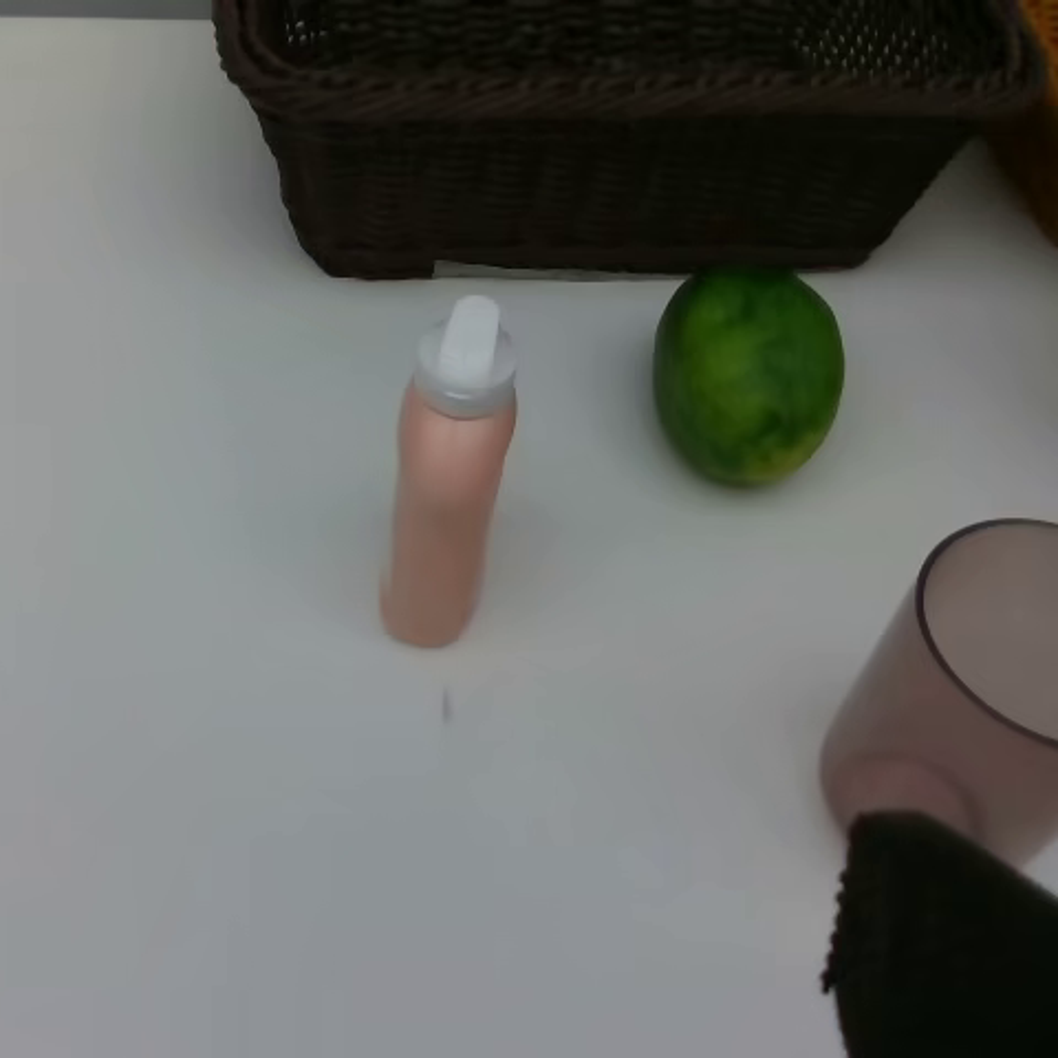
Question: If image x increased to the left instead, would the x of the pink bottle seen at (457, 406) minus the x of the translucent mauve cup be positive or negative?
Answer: positive

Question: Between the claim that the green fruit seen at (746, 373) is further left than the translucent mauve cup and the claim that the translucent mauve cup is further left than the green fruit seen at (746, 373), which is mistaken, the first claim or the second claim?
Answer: the second claim

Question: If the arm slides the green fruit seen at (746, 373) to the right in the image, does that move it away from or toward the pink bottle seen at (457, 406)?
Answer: away from

